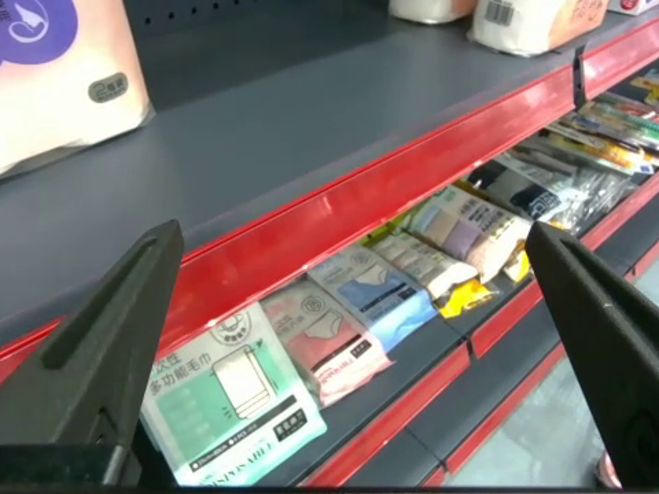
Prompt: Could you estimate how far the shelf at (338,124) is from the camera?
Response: I'd estimate 30.3 cm.

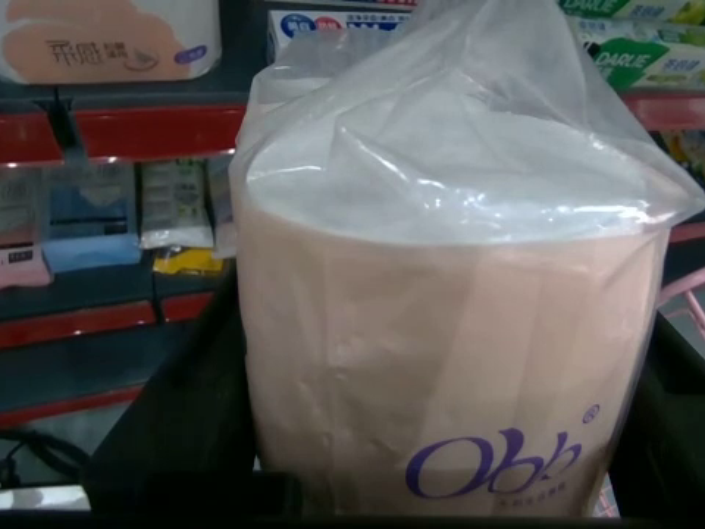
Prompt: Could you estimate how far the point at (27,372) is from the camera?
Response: I'd estimate 102.2 cm.

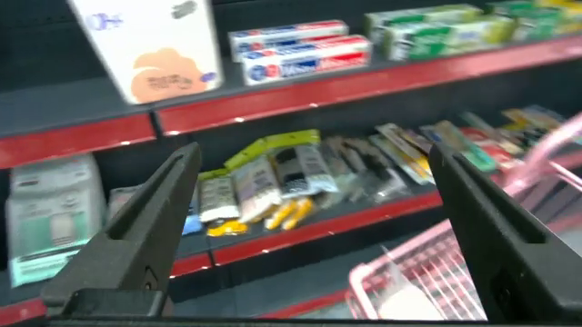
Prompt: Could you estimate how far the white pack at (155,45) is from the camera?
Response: I'd estimate 42.1 cm.

